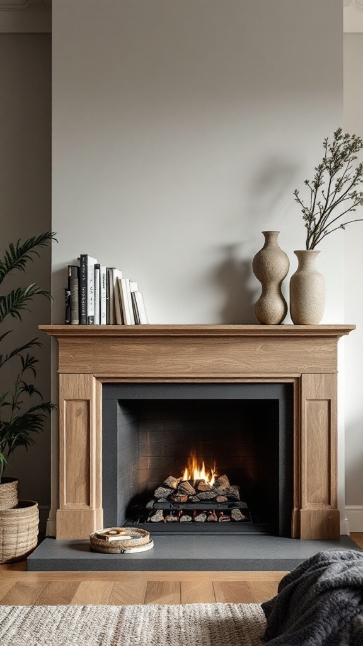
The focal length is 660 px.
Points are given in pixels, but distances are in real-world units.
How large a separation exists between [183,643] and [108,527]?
122 cm

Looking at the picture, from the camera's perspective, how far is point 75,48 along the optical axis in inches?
141

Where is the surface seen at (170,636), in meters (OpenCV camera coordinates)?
(-0.04, 1.11, 2.35)

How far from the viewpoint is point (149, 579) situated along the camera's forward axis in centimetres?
297

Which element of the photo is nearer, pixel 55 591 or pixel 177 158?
pixel 55 591

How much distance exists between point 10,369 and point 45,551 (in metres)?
1.20

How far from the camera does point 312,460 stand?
3.41 m

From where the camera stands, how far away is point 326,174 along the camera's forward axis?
3.57 meters

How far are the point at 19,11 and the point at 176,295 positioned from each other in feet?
6.50

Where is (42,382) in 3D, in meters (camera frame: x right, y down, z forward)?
(-0.83, 0.36, 3.97)

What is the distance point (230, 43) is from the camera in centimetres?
357

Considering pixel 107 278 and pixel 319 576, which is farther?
pixel 107 278

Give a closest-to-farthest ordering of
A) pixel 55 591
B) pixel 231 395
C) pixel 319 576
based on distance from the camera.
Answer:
1. pixel 319 576
2. pixel 55 591
3. pixel 231 395

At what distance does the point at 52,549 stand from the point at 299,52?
287 centimetres

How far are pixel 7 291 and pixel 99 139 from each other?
1083 millimetres

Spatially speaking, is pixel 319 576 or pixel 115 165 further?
pixel 115 165

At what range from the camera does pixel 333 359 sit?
3.43 metres

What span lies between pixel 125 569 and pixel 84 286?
1.38m

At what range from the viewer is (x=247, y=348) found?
3416 mm

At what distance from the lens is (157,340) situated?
341 cm

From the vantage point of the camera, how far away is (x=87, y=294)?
3.38 m

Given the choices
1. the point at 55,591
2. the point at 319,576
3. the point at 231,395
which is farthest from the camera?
the point at 231,395

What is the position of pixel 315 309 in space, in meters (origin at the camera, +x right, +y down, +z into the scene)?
(0.68, -0.07, 3.39)
